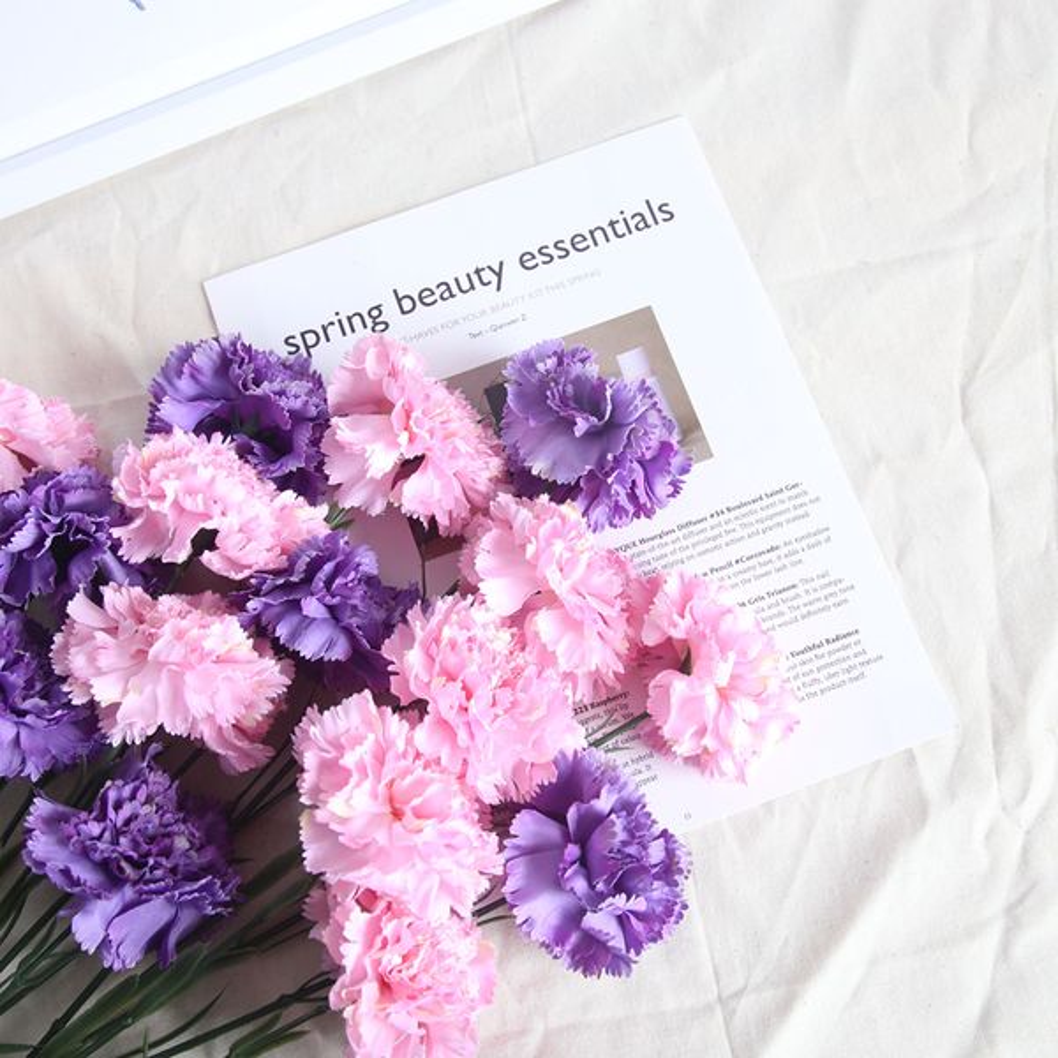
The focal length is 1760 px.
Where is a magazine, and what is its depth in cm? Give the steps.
Position in the image: (709, 372)
Endpoints: (445, 203), (926, 737)
Size in the image = √((926 − 445)² + (737 − 203)²) = 719 px
Physical size ≈ 30.3 cm
Distance from the camera = focal length × physical size / size in the image = 1760 × 30.3 / 719 = 74.2 cm
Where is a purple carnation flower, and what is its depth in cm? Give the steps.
Position in the image: (593, 868)
Endpoints: (566, 753), (616, 974)
Size in the image = √((616 − 566)² + (974 − 753)²) = 227 px
Physical size ≈ 7.7 cm
Distance from the camera = focal length × physical size / size in the image = 1760 × 7.7 / 227 = 59.7 cm
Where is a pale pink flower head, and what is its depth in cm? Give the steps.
Position in the image: (171, 670)
Endpoints: (64, 626), (274, 713)
Size in the image = √((274 − 64)² + (713 − 626)²) = 227 px
Physical size ≈ 7.5 cm
Distance from the camera = focal length × physical size / size in the image = 1760 × 7.5 / 227 = 58.1 cm
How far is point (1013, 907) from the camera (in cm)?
69.1
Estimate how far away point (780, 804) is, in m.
0.698
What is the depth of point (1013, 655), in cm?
71.4
